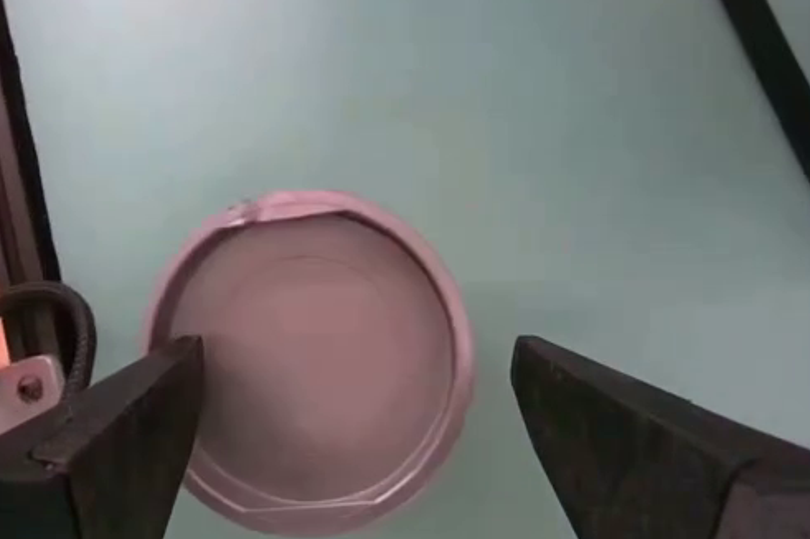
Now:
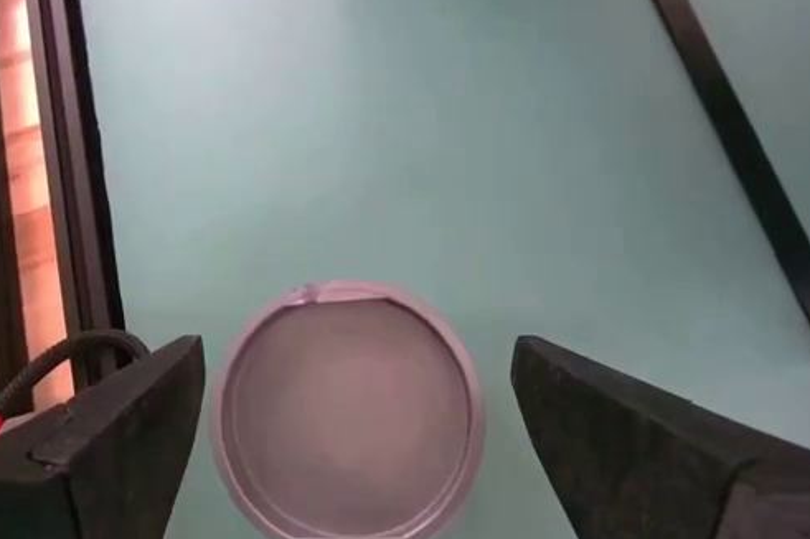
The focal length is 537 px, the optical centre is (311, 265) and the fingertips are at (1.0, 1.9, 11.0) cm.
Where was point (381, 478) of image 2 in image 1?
[349, 434]
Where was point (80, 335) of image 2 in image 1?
[9, 290]
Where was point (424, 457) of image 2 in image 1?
[401, 410]
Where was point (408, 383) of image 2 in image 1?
[380, 320]
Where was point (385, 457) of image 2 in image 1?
[354, 410]
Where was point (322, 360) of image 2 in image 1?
[272, 292]
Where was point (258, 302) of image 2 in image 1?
[191, 229]
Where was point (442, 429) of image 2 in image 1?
[423, 377]
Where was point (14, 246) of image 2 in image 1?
out of view
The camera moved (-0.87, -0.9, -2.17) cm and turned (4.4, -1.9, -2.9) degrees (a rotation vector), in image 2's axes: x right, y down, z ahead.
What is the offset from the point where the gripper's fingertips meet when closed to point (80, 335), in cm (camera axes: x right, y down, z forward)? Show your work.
In image 1: (9, 290)
Lens distortion: small
Without the rotation = (9, 290) rotated by (-4.4, 1.9, 2.9) degrees = (29, 316)
Disparity in x = 29 - 80 = -51 px
Pixels from centre = 29 - 311 = -282 px
Depth = (focal length · move right - pixels from centre · move ahead) / disparity = (537 · (-0.87) - (-282) · (-2.17)) / (-51) = (-467.19 - 611.94) / (-51) = -1079.13 / (-51) = 21.2 cm
Right of the camera = (x - centre x) · depth / focal length = (80 - 311) · 21.2 / 537 = -9.1 cm
Down from the camera = (y - centre y) · depth / focal length = (335 - 265) · 21.2 / 537 = 2.8 cm
Offset = (right, down, depth) - fingertips = (-9.1, 2.8, 21.2) - (1.0, 1.9, 11.0) = (-10.1, 0.9, 10.2) cm
Between the fingers? no
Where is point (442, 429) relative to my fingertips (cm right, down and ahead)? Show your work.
In image 1: (423, 377)
Lens distortion: small
Without the rotation = (423, 377) rotated by (-4.4, 1.9, 2.9) degrees = (437, 428)
Disparity in x = 437 - 442 = -5 px, too small to triangulate
Depth by eye ≈ 11.5 cm
Right of the camera = (x - centre x) · depth / focal length = (442 - 311) · 11.5 / 537 = 2.8 cm
Down from the camera = (y - centre y) · depth / focal length = (429 - 265) · 11.5 / 537 = 3.5 cm
Offset = (right, down, depth) - fingertips = (2.8, 3.5, 11.5) - (1.0, 1.9, 11.0) = (1.8, 1.6, 0.5) cm
Between the fingers? maybe
